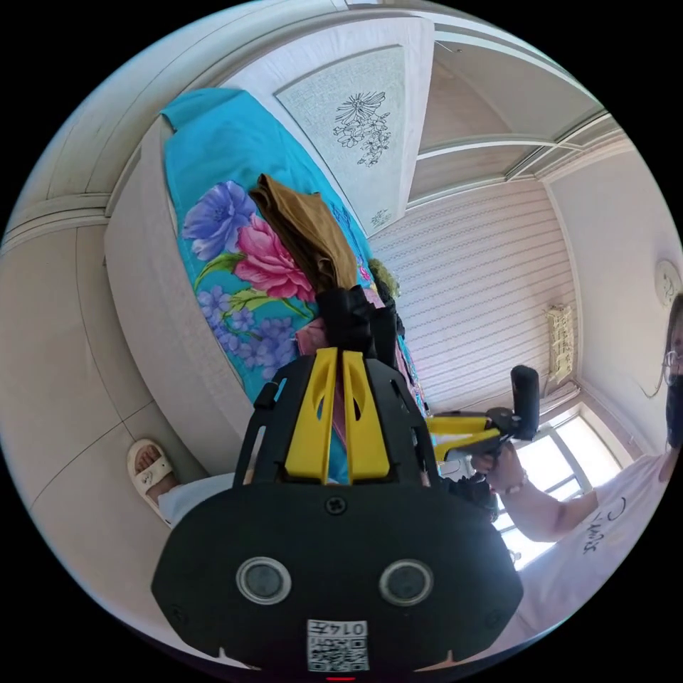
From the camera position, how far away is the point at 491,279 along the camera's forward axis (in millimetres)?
1878

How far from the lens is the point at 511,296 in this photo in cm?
186.4

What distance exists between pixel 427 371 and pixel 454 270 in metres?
1.29

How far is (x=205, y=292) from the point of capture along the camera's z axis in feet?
0.67

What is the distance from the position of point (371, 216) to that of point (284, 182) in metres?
1.43

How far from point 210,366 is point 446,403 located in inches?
115.98

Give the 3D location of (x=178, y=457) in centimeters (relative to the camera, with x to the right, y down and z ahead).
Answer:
(-51.7, 33.5, 43.5)

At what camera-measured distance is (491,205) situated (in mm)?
1551

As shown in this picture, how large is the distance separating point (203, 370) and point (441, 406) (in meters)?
2.96

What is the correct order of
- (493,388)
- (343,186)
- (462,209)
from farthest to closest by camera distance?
(493,388) → (462,209) → (343,186)

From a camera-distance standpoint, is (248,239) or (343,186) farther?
(343,186)

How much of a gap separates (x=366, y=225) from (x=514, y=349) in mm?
2376

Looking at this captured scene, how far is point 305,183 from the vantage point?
446 mm

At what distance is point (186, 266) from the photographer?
188 millimetres

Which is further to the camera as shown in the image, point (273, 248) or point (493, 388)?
point (493, 388)

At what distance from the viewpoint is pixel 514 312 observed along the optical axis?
191.6 cm

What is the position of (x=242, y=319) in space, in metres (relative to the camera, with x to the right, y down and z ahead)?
(-0.124, -0.037, 0.225)

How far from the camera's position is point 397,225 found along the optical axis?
1.97 meters

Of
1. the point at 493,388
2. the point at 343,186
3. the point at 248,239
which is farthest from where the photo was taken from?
the point at 493,388

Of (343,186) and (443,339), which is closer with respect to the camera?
(343,186)

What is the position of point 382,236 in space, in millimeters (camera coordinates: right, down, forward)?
(429, -1278, 2046)

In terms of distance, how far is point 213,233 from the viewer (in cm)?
19.6

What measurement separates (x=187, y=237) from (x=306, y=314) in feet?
0.63
